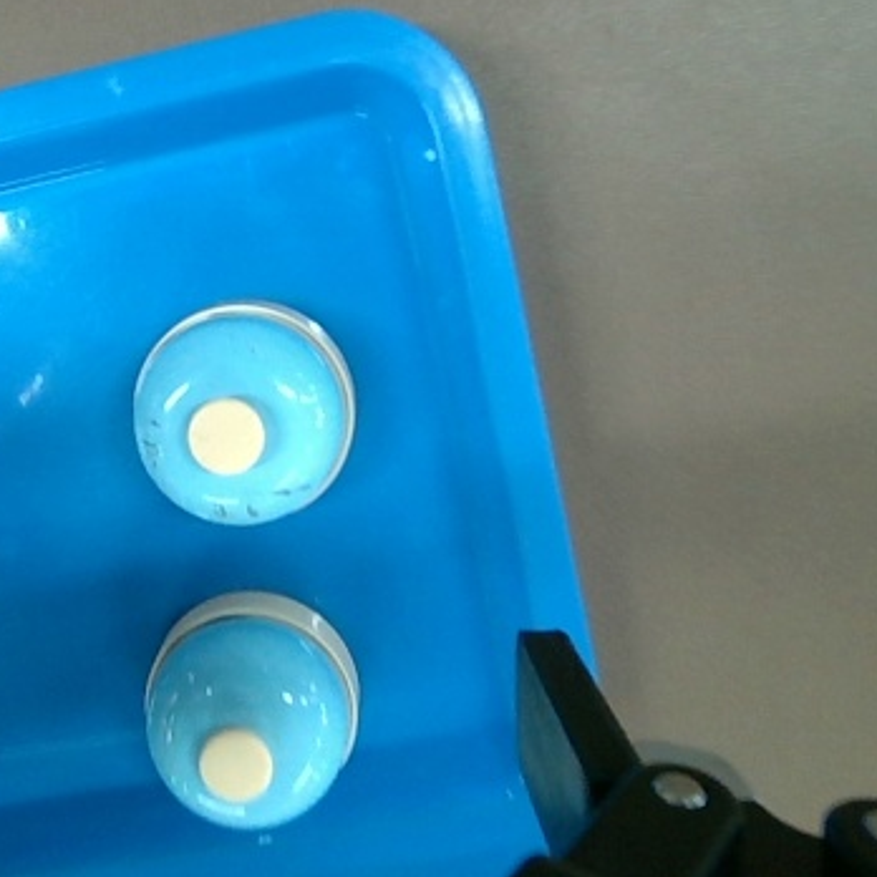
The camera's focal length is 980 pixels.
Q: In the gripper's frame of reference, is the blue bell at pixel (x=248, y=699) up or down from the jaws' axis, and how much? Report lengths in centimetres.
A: Down 6.2 cm
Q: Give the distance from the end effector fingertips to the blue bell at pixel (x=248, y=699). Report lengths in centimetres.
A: About 11.3 cm
